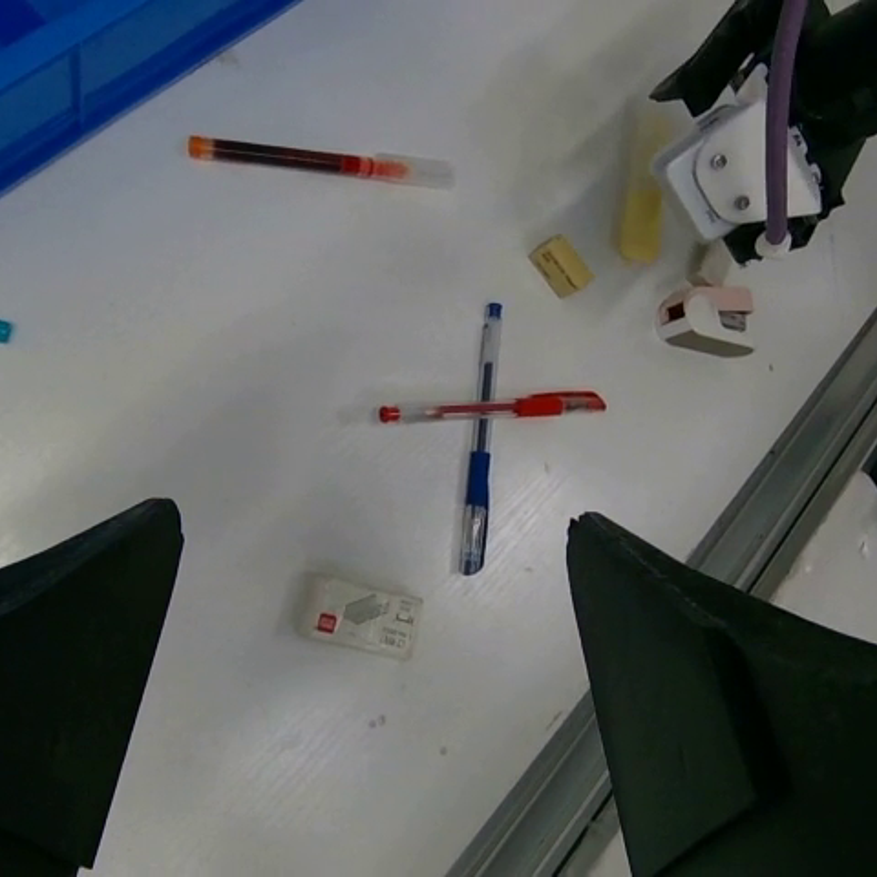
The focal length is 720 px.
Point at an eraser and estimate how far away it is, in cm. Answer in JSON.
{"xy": [558, 264], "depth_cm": 40.4}
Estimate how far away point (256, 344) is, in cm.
34.7
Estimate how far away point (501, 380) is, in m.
0.400
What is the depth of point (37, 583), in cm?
9.8
